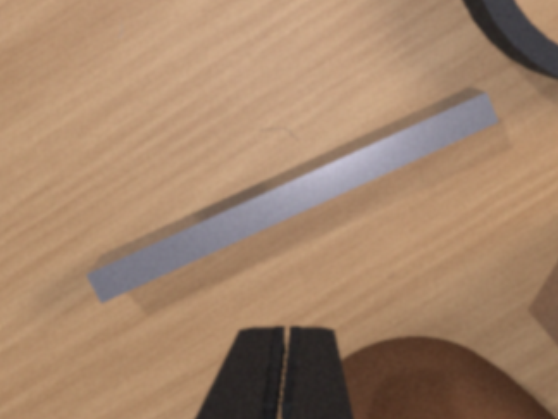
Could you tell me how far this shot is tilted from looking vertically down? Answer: Approx. 14°
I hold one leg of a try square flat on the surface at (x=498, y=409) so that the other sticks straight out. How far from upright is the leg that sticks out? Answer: Approx. 87°
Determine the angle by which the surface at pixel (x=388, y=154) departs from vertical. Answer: Approx. 90°
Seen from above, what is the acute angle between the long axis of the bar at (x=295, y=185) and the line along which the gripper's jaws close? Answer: Approx. 24°
